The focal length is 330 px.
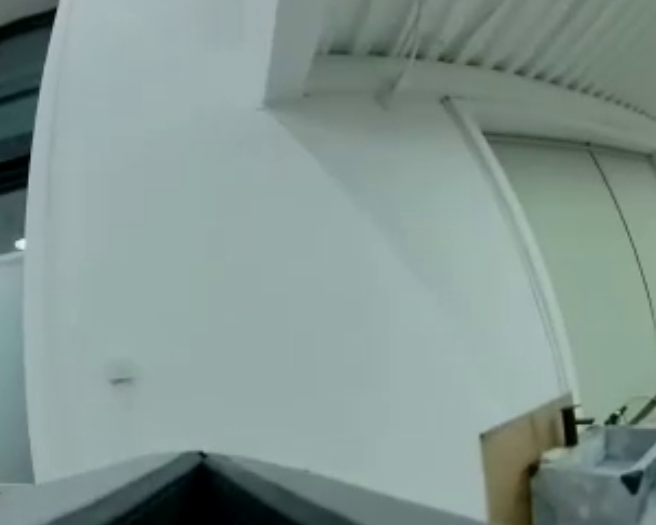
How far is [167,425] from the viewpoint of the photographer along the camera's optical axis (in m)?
0.92

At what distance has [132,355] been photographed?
37.93 inches

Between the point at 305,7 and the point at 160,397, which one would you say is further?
the point at 305,7

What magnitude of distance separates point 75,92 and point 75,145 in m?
0.39

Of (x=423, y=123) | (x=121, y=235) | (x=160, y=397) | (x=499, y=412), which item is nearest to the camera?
(x=160, y=397)

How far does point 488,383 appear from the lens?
1349mm

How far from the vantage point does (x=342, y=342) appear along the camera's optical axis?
1215 mm

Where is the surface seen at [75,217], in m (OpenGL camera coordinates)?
(-0.984, 0.207, -1.064)

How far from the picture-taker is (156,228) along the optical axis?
1152 mm

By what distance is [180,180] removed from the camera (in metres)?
1.26

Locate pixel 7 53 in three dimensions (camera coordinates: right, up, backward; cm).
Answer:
(-245.3, 190.1, -168.6)

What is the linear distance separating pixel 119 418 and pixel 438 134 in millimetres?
1987

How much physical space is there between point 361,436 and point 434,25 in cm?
198.3

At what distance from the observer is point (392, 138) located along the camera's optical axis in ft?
5.52

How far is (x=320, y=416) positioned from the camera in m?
1.09

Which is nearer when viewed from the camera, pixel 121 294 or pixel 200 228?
pixel 121 294

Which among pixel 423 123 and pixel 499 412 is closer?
pixel 499 412

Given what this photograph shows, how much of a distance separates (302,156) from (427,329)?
0.89 meters

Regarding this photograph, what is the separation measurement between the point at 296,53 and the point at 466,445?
1.71 metres

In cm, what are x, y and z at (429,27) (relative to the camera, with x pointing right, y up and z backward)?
(60.7, 123.4, -166.8)

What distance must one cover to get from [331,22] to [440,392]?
1700 mm

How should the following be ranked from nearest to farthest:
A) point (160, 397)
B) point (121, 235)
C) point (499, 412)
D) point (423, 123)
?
point (160, 397) → point (121, 235) → point (499, 412) → point (423, 123)

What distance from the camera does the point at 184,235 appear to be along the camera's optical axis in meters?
1.18
